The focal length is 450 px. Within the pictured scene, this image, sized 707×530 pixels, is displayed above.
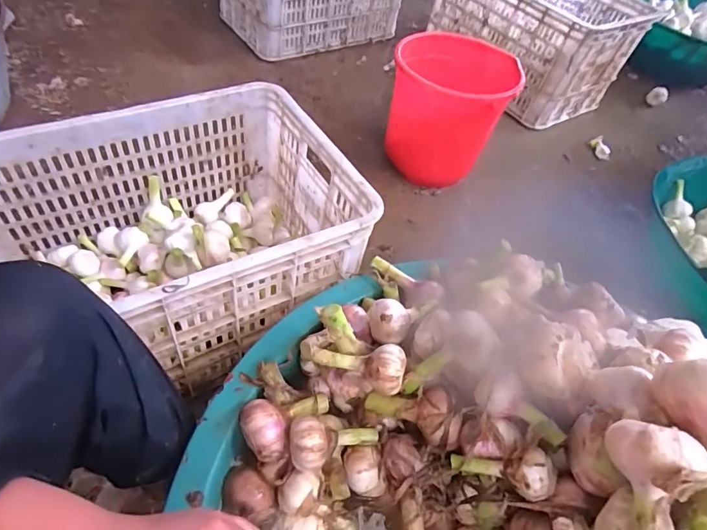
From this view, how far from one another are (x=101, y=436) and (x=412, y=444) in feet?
0.950

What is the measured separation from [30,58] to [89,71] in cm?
16.2

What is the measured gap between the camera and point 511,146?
52.09 inches

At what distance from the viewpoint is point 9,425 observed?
30.4 cm

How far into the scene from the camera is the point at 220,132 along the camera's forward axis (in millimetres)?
774

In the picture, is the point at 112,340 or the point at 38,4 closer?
the point at 112,340

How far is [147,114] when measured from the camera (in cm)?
67.3

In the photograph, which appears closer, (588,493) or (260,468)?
(588,493)

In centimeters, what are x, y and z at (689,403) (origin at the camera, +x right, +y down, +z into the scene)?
(21.9, 9.1, 30.9)

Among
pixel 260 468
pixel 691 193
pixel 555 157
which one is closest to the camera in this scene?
pixel 260 468

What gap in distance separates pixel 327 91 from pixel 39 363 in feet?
4.371

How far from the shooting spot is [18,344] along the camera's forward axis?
0.309 m

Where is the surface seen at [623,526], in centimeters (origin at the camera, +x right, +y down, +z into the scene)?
(17.9, 17.5, 31.2)

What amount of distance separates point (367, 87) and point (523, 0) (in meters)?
0.493

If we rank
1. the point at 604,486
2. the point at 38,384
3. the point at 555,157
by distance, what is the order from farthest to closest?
the point at 555,157 > the point at 604,486 > the point at 38,384

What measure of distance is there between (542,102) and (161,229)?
109.5 centimetres

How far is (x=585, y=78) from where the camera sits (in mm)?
1289

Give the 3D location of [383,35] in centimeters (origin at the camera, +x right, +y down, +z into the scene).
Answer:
(9.8, -80.2, 157.3)

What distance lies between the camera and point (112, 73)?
4.039ft

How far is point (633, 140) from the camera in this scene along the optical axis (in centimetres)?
159.5

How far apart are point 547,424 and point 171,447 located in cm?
35.3

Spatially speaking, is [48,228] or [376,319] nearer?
[376,319]

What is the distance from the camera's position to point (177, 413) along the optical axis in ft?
1.500
